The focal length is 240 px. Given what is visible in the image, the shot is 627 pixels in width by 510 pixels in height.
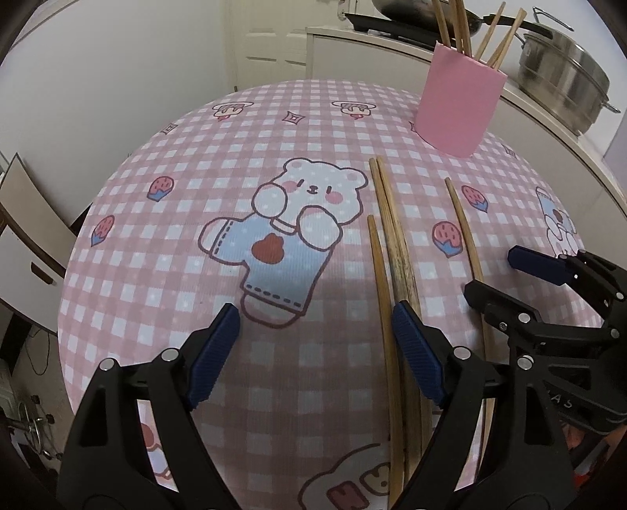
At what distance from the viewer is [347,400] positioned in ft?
0.321

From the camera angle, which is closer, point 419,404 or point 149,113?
point 419,404

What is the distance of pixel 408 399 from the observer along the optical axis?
9.6 centimetres

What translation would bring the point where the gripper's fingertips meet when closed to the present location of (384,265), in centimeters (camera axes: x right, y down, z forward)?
(4.1, -2.1, 0.8)

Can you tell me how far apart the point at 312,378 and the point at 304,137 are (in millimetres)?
196

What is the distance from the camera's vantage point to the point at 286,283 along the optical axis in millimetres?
132

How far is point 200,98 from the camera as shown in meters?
1.250

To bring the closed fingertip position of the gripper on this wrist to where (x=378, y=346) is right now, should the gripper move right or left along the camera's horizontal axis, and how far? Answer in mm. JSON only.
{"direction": "right", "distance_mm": 33}

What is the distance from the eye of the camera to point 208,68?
114.2cm

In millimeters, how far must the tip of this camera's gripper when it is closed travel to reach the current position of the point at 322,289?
10

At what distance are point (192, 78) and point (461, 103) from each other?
1564 millimetres

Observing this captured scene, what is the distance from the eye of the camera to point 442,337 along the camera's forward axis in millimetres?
82

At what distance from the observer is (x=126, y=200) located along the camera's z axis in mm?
164

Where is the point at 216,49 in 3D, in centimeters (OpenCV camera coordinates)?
(-62.6, -122.2, 108.1)

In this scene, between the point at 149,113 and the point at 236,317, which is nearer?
the point at 236,317

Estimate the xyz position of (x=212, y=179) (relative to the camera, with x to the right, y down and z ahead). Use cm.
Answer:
(-8.2, -4.9, 17.7)

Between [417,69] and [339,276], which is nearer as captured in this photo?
[339,276]

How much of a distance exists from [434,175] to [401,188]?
0.143ft

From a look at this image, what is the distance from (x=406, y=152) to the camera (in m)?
0.209

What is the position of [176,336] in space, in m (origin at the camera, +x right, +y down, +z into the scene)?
(-0.076, 0.052, 0.110)

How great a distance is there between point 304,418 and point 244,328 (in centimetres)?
5.5

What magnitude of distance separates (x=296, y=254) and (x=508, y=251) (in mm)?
166

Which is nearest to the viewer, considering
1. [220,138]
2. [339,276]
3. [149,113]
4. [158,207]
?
[339,276]

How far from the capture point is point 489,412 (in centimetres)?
8.5

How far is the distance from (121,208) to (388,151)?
0.246 meters

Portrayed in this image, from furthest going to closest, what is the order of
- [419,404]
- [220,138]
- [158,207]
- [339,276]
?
[220,138], [158,207], [339,276], [419,404]

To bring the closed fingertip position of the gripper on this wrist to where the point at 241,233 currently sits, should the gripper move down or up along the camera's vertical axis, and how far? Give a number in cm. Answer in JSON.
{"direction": "up", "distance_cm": 4.0}
